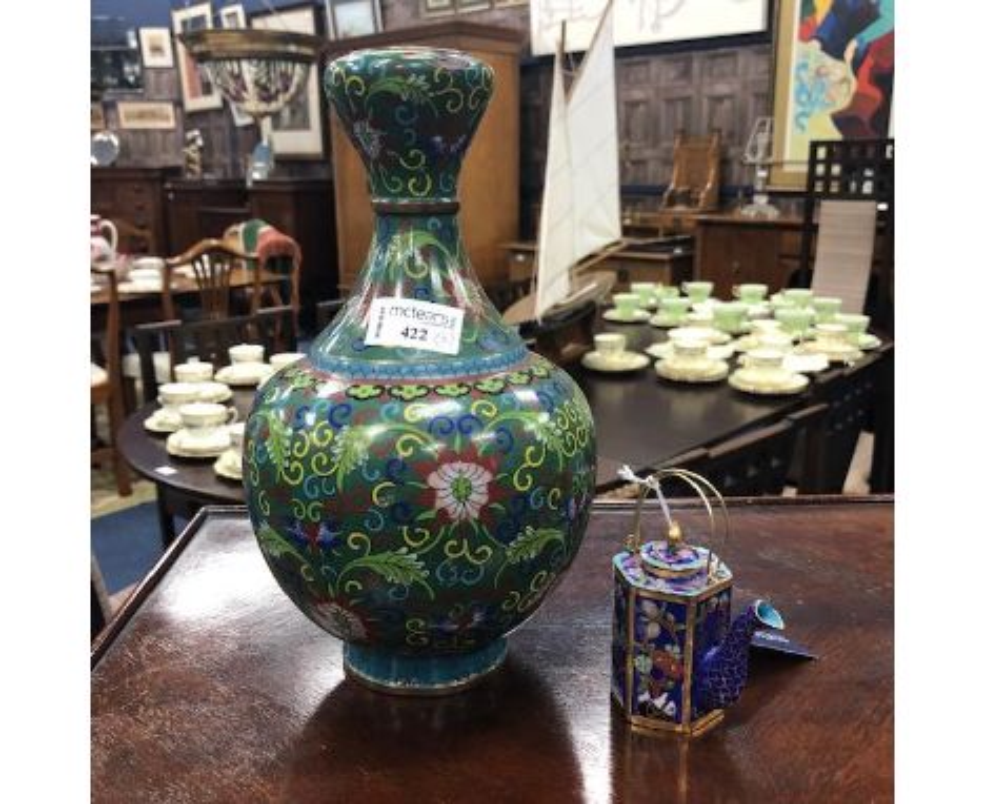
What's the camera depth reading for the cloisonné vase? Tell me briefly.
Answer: Maybe 61.4 cm.
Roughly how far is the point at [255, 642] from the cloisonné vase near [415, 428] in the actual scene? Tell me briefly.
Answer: Roughly 16.8 cm.
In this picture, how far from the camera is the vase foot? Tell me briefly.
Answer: I'd estimate 66.8 cm.
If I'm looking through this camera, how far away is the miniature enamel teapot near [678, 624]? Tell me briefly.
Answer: That's 62.8 cm.
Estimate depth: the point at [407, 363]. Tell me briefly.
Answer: About 63.0 cm.
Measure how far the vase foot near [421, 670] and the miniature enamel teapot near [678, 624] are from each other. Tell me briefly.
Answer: Close to 12.7 cm.
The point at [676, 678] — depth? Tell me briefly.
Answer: It's 63.6 cm away.
